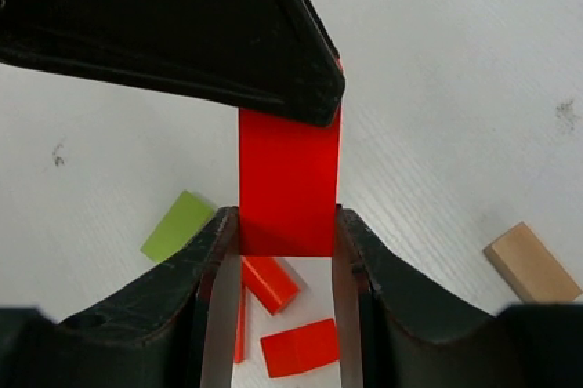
Seen from the camera, in which direction would pushing the lime-green block near 189,214 sideways never bring it nearer to the red block near 300,350: left or right? Answer: left
If the red block near 300,350 is towed to the right on screen, is it being pulled toward the lime-green block near 189,214? Answer: no
